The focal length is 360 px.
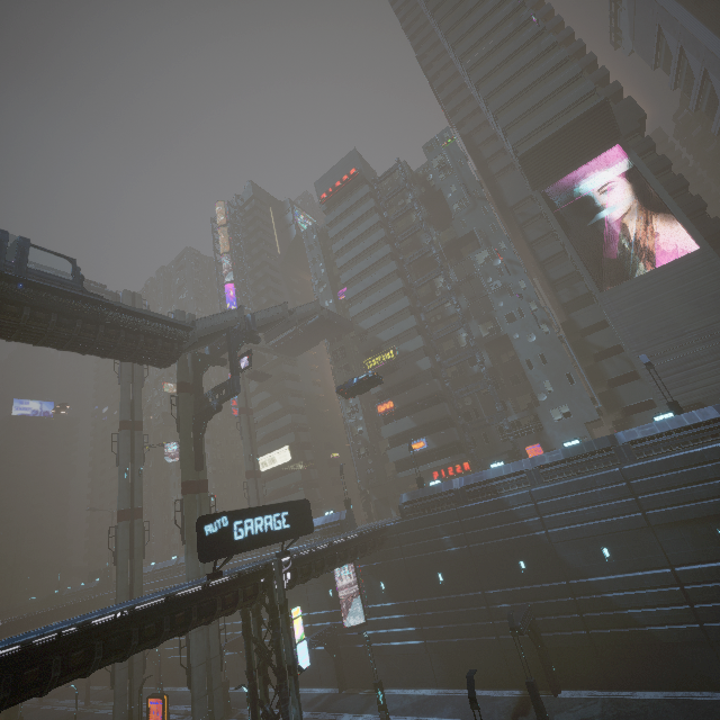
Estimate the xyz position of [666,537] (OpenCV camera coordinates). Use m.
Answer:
(18.79, 10.86, 22.06)

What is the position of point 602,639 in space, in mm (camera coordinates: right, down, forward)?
(15247, 17582, 22641)

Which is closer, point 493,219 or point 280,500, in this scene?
point 493,219

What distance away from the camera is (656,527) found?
882 inches

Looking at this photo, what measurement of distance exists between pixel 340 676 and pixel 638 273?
60.3m

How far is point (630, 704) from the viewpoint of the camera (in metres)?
20.4

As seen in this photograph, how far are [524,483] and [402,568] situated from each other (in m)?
12.8

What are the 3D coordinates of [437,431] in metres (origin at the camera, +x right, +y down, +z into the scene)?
(8.96, 8.30, 41.84)

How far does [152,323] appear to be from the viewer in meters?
26.9

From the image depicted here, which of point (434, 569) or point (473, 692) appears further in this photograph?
point (434, 569)

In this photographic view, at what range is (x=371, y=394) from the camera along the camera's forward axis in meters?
47.6

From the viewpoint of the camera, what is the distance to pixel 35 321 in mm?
21781

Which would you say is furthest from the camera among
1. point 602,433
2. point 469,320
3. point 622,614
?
point 602,433

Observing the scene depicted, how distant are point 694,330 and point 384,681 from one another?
132 feet

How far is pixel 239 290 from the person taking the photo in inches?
2712

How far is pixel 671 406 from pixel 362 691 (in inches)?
1303

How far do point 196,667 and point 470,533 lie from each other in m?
21.7

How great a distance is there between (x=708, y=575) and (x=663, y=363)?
18262 millimetres

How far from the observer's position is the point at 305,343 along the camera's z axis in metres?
53.9

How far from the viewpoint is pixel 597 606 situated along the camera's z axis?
2308 centimetres

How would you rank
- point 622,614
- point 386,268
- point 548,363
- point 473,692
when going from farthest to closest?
point 386,268 > point 548,363 > point 622,614 > point 473,692

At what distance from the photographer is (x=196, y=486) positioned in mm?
30750

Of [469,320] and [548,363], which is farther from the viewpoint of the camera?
[469,320]
